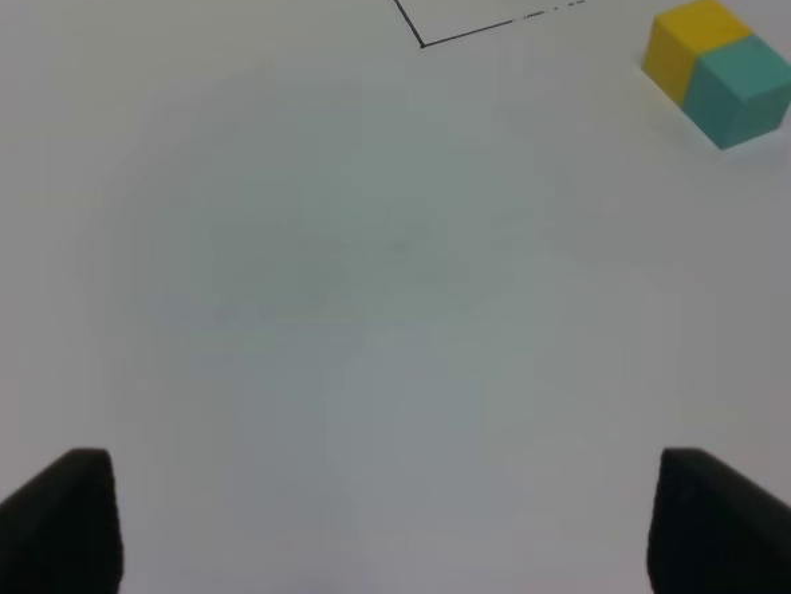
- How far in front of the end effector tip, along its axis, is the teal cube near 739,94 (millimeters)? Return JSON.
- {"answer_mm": 323}
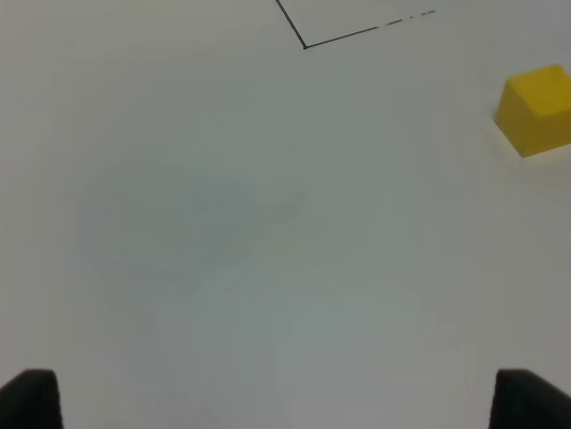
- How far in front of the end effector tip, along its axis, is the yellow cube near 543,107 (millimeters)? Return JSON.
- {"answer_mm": 309}
